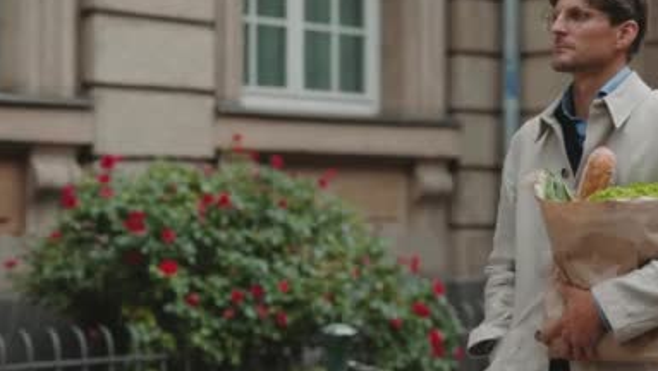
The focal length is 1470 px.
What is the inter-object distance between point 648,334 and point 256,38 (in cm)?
774

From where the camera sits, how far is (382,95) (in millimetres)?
11474

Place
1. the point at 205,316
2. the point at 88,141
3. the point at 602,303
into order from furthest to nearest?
the point at 88,141, the point at 205,316, the point at 602,303

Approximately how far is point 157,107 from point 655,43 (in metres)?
3.69

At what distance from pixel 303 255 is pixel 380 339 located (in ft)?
2.37

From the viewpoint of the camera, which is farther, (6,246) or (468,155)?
(468,155)

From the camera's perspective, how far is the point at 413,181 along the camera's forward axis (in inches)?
444

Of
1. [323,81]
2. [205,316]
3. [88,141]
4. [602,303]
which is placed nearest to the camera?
[602,303]

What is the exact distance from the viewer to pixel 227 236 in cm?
794

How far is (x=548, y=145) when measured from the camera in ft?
12.0

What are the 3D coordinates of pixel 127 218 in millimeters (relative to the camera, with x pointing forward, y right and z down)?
(7961, -1094, 182)

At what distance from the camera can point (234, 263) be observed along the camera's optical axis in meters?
7.88

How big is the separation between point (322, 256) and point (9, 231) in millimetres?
2078

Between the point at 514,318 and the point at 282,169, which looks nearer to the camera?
the point at 514,318

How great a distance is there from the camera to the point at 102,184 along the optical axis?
832cm

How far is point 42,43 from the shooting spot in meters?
9.23

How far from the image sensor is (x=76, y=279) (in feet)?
26.4

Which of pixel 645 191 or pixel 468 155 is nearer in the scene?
pixel 645 191

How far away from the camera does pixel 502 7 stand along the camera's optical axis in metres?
11.7

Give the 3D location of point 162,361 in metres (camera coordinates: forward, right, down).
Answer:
(7.70, -0.88, 0.93)

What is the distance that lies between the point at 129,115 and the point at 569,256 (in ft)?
21.0

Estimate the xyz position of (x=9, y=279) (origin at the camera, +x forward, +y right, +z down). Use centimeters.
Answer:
(855, -187, 55)

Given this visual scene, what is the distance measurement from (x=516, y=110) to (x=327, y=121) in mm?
1825
